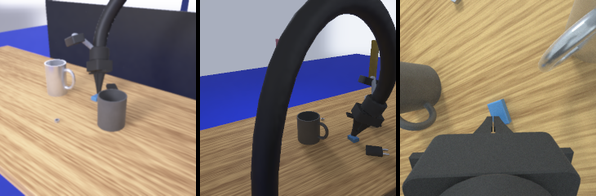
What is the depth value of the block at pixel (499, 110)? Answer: ~16.5 cm
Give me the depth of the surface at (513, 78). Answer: ~16.9 cm
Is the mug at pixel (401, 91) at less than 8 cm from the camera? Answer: no
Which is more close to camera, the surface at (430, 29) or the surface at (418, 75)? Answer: the surface at (418, 75)
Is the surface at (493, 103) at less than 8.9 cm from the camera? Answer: no
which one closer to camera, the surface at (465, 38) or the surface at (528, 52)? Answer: the surface at (528, 52)
